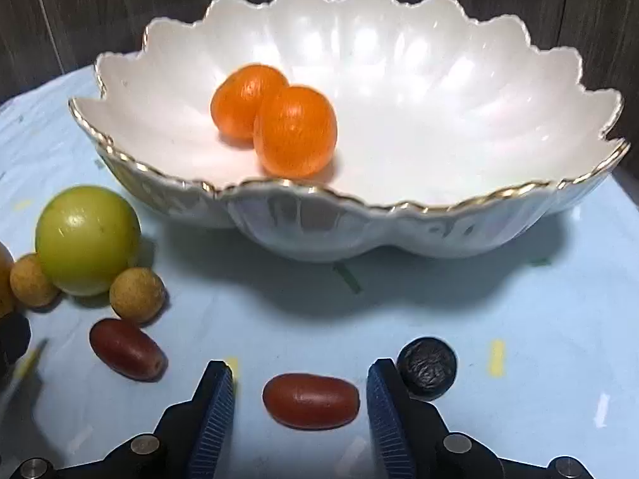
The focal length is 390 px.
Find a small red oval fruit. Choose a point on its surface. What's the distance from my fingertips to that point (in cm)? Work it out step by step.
Where the fingertips would meet: at (302, 373), depth ≈ 12.9 cm
Small red oval fruit: at (311, 400), depth ≈ 11.5 cm
Forward = object depth − fingertip depth = 11.5 − 12.9 = -1.4 cm
Right of the fingertips ≈ 0.3 cm
Down from the fingertips ≈ 0.5 cm
Total distance = √(forward² + right² + down²) = √((-1.4)² + 0.3² + 0.5²) = 1.5 cm
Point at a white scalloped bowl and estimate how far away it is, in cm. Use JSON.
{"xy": [483, 225], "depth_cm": 9.8}
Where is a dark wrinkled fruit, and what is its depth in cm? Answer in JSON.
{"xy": [428, 367], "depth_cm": 12.1}
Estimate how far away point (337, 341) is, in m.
0.141
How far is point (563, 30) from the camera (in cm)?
26.4
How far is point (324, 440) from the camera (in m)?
0.117
